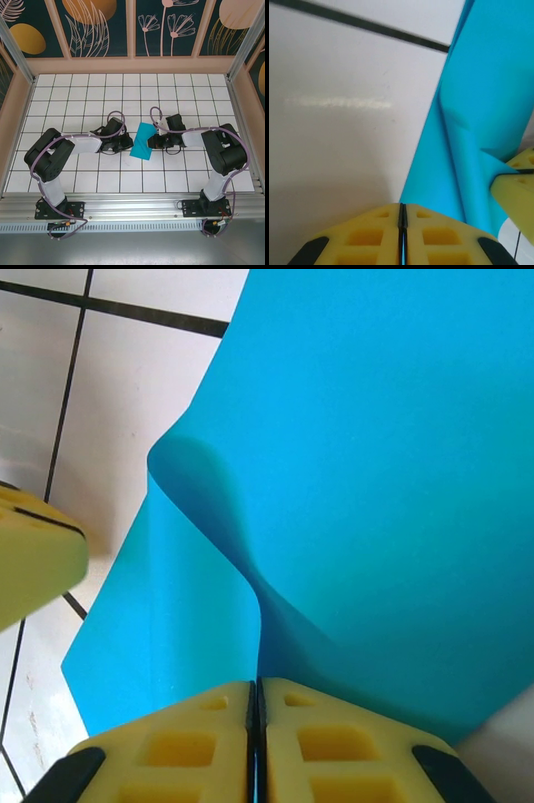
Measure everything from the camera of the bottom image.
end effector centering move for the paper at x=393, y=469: 2.4 centimeters right, 4.9 centimeters up
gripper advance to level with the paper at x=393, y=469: 0.7 centimeters
